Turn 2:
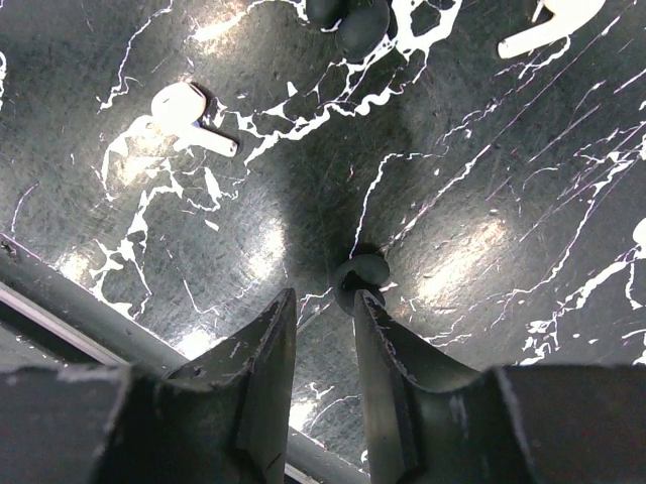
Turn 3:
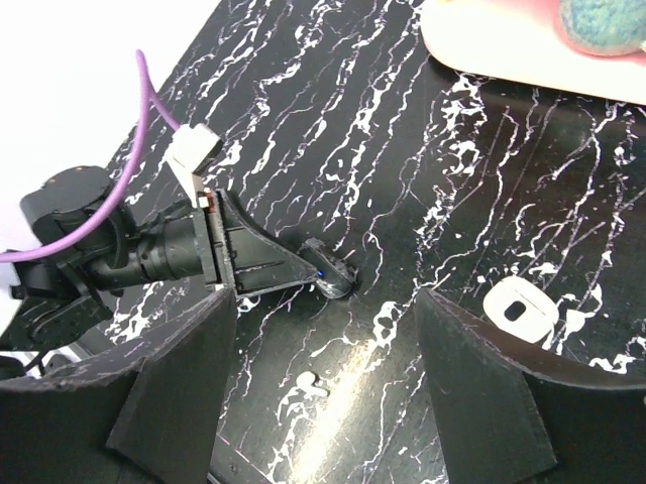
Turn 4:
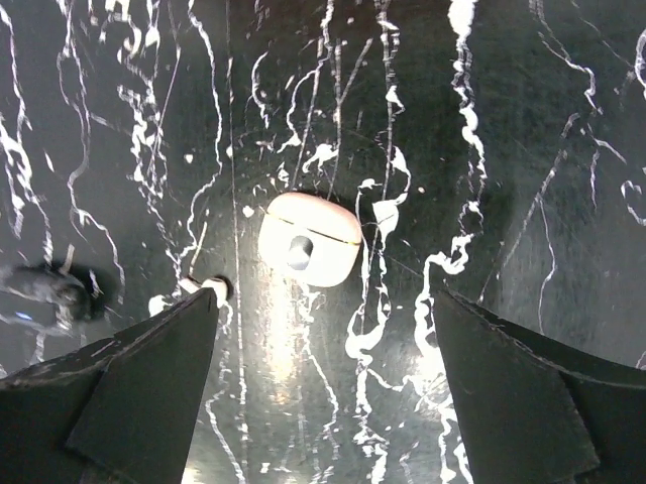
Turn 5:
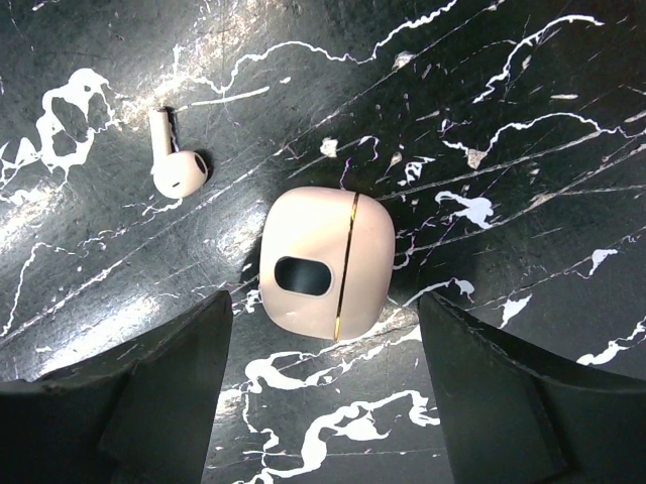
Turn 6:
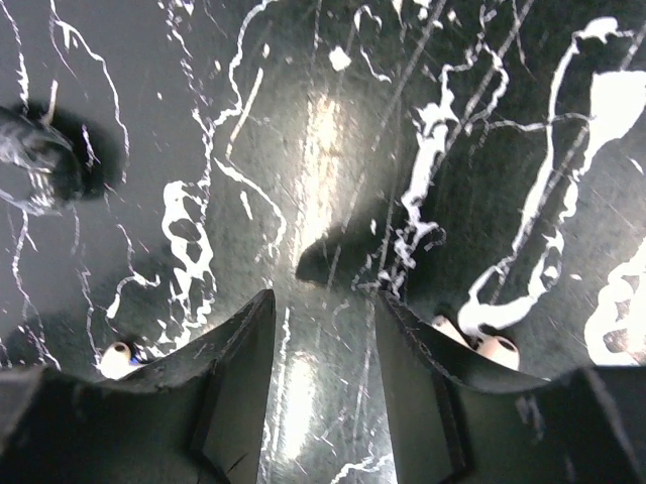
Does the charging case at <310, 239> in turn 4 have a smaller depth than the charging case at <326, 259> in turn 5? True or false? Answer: false
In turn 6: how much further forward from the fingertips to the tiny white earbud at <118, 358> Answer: 0.8 centimetres
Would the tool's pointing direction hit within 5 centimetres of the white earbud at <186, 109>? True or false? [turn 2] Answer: false
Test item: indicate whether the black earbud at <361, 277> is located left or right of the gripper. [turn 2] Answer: right
